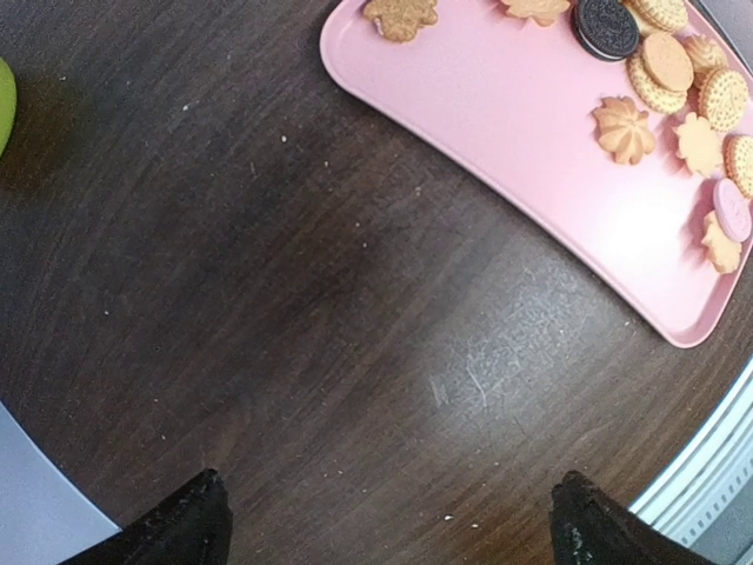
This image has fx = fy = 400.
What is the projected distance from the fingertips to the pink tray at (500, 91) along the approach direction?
6.2 inches
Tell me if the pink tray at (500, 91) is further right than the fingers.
yes
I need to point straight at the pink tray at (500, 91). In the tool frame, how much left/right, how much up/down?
right: 2.3 inches, up: 4.3 inches
